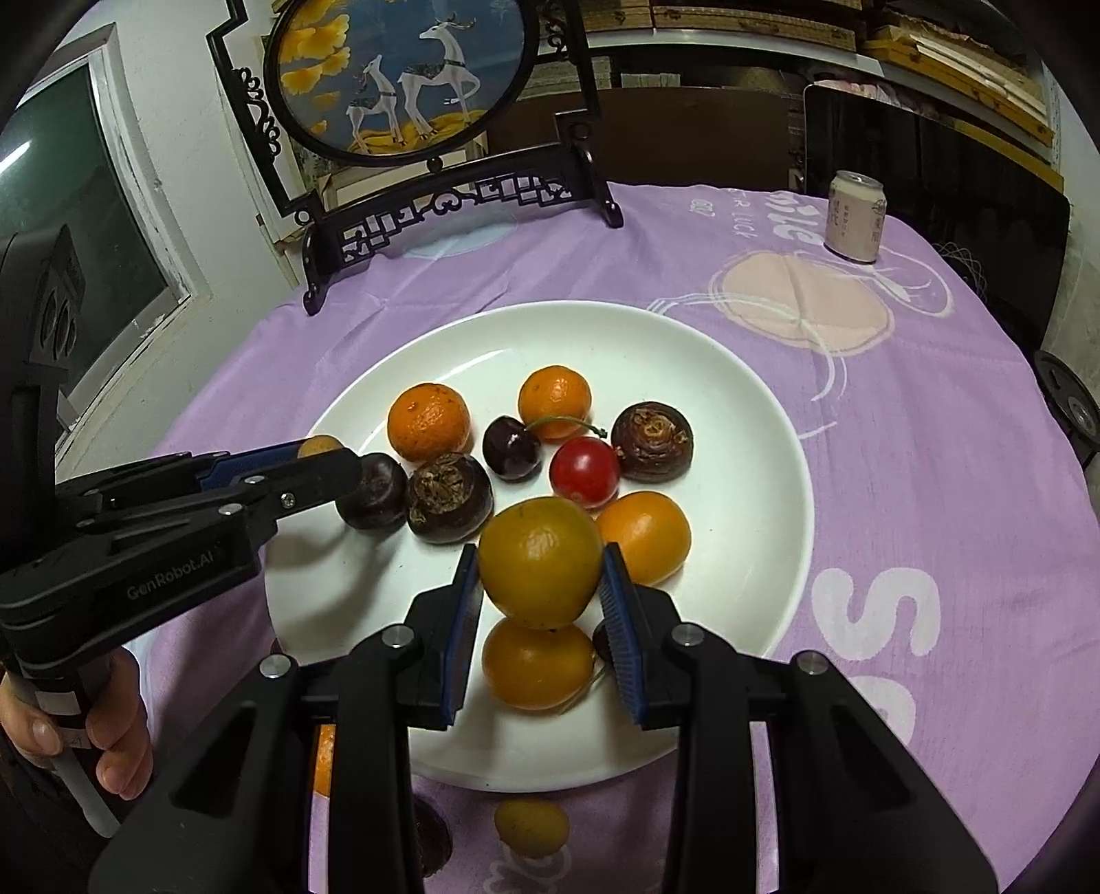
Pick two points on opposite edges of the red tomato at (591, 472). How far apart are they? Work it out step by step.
True size: about 3.0 cm
Endpoints: (554, 454), (617, 486)
Size in the image = sqrt((617 - 554)^2 + (486 - 454)^2) = 71 px
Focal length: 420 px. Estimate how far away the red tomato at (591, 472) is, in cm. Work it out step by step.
Distance from the camera = focal length * true size / size in the image = 420 * 3.0 / 71 = 17.7 cm
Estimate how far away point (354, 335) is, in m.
0.346
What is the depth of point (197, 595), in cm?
6.7
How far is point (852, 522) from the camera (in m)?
0.162
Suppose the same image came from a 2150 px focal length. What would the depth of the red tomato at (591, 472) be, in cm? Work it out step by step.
Distance from the camera = focal length * true size / size in the image = 2150 * 3.0 / 71 = 90.8 cm
